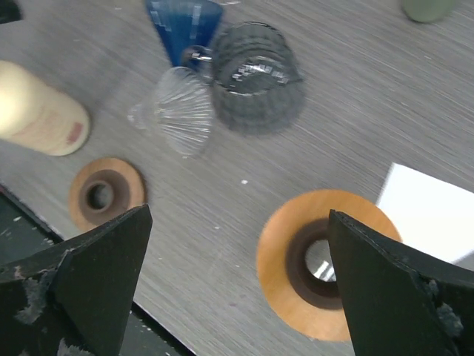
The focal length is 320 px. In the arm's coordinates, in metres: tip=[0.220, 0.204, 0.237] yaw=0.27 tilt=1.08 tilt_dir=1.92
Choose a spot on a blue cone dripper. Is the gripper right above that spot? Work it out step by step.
Blue cone dripper: pixel (185, 18)
Going straight down, the gripper lands at: (269, 231)
Gap right in the picture ~ -0.087 m
Gap up in the picture ~ 0.233 m
Picture right, in the arm's axes = (cos(yaw), sin(yaw)) = (cos(0.27), sin(0.27)) = (0.964, 0.267)
Picture up, in the arm's axes = (-sin(yaw), cos(yaw)) = (-0.267, 0.964)
Move = gap right * picture right + gap up * picture up = -0.087 * (0.964, 0.267) + 0.233 * (-0.267, 0.964) = (-0.146, 0.201) m
New position = tip + move = (0.220, 0.204) + (-0.146, 0.201) = (0.074, 0.405) m
Length of the move = sqrt((-0.146)**2 + 0.201**2) = 0.248 m
Lined up (within 0.02 m)? 0.248 >= 0.02, so no
